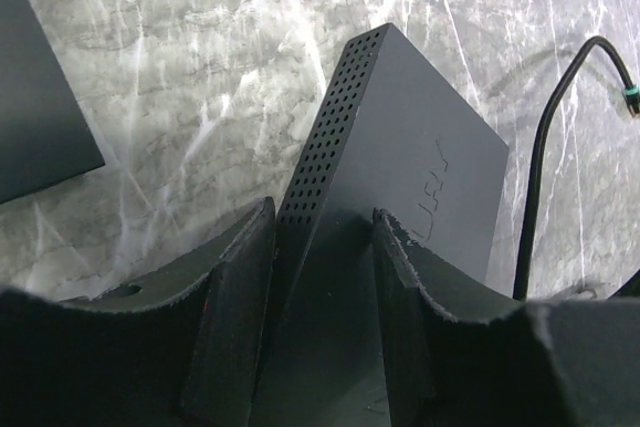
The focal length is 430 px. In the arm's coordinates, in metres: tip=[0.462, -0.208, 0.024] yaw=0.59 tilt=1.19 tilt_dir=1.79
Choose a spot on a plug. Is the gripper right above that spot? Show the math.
Plug: at (633, 100)
Going straight down, the gripper lands at: (324, 215)
Offset right in the image ≈ 0.408 m
Offset up in the image ≈ 0.131 m
Image right, in the arm's axes = (cos(yaw), sin(yaw)) = (cos(0.59), sin(0.59)) = (0.831, 0.556)
Image up, in the arm's axes = (-sin(yaw), cos(yaw)) = (-0.556, 0.831)
Move = offset right * image right + offset up * image up = 0.408 * (0.831, 0.556) + 0.131 * (-0.556, 0.831) = (0.266, 0.336) m
Target = tip + move = (0.462, -0.208) + (0.266, 0.336) = (0.728, 0.128) m
Distance to move = sqrt(0.266^2 + 0.336^2) = 0.429 m
Lined up (within 0.02 m)? 0.429 >= 0.02, so no
